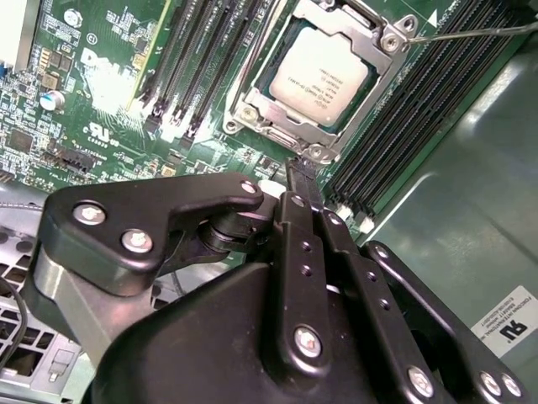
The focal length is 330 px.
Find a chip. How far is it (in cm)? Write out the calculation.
Position in the image: (320, 76)
Edges: (298, 112), (343, 37)
Size in pixels = √((343 - 298)² + (112 - 37)²) = 87 px
Physical size ≈ 4.4 cm
Distance = focal length · physical size / size in pixels = 330 · 4.4 / 87 = 16.7 cm
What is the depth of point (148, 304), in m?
0.071
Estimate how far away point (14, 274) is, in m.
0.223
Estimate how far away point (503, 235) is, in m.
0.151
